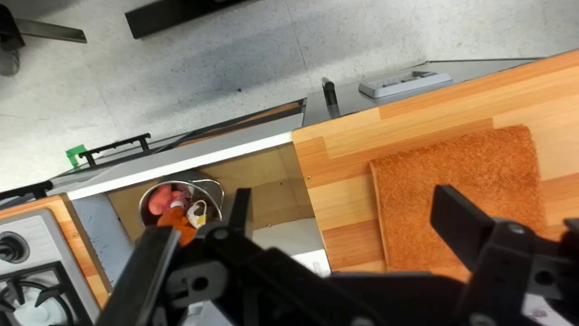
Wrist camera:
The camera sees the dolls seen at [167, 203] at a depth of twenty inches.
Of the spot at [354, 191] and the spot at [212, 244], the one nearer the lens is the spot at [212, 244].
The camera is separated from the spot at [390, 300] by three inches.
Looking at the towel seen at [493, 181] and the spot at [205, 84], what sits nearer the lens is the towel seen at [493, 181].
Judging by eye, the spot at [307, 84] is thirty-seven inches from the camera.
Going straight from the dolls seen at [167, 203] to the towel seen at [493, 181] covers seventeen inches.
